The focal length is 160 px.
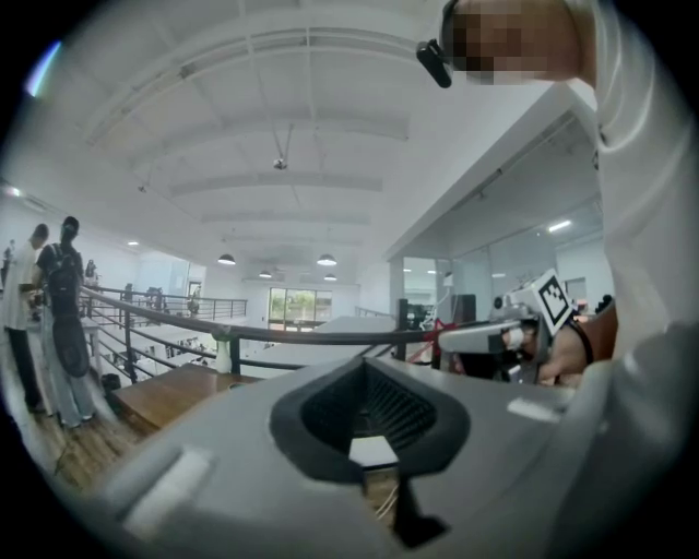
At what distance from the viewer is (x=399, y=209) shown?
100.81 inches

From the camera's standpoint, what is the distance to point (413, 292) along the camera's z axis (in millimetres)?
4643

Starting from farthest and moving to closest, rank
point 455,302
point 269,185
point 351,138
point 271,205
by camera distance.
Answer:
1. point 271,205
2. point 269,185
3. point 351,138
4. point 455,302

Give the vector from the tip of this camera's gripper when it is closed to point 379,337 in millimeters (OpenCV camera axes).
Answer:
(151, 378, 992)

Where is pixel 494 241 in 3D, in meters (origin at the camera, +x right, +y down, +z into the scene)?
(2.763, -0.692, 2.720)

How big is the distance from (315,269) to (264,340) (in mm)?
5945

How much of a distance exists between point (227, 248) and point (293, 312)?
12.848 feet

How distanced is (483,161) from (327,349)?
2.910m

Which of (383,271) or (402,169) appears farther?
(383,271)

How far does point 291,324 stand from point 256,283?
2466mm

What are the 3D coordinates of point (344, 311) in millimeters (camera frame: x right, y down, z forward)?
(-537, 1581, 7192)

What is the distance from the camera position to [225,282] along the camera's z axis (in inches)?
231.13

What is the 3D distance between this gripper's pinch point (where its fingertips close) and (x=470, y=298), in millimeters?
1460

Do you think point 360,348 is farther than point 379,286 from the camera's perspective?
No

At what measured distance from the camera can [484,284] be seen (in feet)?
10.001

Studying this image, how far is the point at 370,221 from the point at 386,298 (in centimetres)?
249.0

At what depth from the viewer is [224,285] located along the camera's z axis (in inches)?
228.77

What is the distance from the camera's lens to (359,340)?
42.16 inches

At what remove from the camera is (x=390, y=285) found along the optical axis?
3.833m

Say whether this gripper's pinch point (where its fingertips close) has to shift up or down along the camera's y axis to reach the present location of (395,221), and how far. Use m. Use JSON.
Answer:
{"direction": "up", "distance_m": 1.003}

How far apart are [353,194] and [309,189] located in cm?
111.5

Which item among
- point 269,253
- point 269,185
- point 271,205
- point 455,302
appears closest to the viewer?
point 455,302

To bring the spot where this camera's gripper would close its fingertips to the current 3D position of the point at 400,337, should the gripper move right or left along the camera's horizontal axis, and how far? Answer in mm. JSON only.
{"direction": "right", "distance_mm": 304}

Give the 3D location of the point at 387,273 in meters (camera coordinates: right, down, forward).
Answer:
(0.753, -0.066, 4.033)

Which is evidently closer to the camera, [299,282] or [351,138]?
[351,138]

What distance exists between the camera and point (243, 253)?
6226mm

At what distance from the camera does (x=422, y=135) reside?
5.419ft
